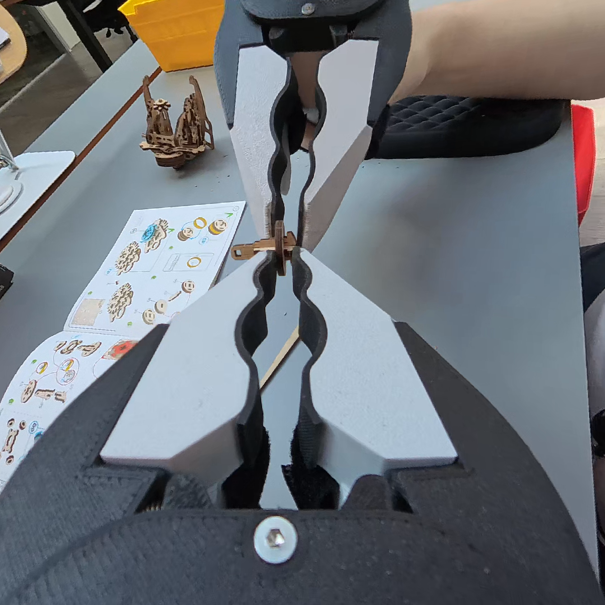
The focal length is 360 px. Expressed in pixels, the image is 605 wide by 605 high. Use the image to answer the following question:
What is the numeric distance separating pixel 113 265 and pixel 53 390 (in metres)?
0.134

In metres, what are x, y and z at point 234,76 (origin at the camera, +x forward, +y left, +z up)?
(0.166, 0.032, 0.108)

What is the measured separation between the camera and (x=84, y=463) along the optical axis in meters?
0.063

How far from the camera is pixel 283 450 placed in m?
0.220

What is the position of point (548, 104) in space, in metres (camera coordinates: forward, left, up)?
(0.287, -0.192, 0.156)

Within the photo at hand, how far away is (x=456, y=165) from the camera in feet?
1.003

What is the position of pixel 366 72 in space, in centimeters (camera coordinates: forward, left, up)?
(15.7, -2.8, 10.1)

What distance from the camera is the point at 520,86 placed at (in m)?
0.278

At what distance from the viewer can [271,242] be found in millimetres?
151

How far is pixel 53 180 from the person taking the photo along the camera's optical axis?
485 mm

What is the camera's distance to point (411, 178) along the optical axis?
0.312m

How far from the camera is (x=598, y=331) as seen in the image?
258mm

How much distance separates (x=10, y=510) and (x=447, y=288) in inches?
9.57

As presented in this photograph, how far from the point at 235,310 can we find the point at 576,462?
18.5 cm

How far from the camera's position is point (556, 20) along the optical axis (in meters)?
0.247

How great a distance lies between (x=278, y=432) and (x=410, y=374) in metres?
0.162
